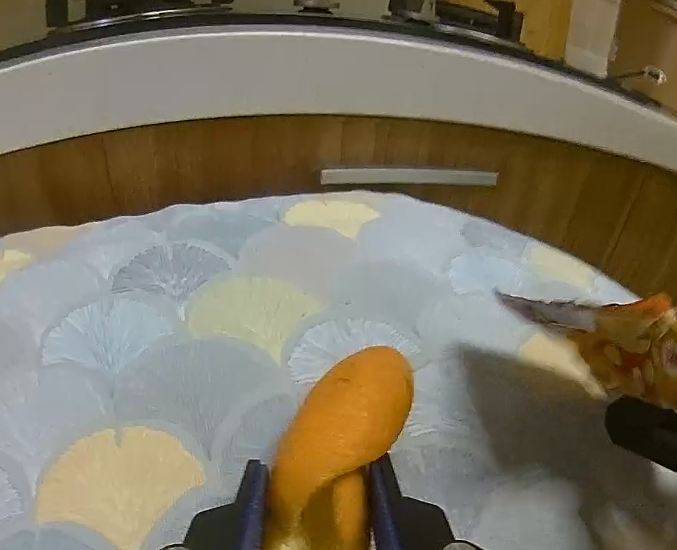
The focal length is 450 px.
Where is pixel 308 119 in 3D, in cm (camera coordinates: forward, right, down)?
(27.5, -1.8, -9.9)

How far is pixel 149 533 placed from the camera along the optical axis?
109 mm

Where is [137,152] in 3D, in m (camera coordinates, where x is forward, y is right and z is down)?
(0.250, -0.120, -0.079)

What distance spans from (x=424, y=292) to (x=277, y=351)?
0.083 m

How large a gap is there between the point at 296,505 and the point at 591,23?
1.129m

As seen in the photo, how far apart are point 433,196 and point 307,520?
0.282 meters

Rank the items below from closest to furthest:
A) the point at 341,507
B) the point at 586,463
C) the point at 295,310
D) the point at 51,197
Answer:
the point at 341,507
the point at 586,463
the point at 295,310
the point at 51,197

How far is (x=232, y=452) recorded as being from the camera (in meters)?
0.138

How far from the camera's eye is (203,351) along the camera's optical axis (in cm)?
17.0

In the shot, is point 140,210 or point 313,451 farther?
point 140,210

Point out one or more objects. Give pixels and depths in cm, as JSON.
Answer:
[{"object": "orange peel", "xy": [342, 431], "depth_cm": 11.0}]

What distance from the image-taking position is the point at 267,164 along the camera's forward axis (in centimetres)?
28.6

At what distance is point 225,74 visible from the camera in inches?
9.18

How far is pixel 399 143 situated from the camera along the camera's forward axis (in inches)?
12.07

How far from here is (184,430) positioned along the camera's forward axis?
0.461ft

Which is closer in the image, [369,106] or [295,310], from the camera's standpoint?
[295,310]

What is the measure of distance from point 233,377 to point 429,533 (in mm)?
103

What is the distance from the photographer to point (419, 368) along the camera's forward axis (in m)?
0.181
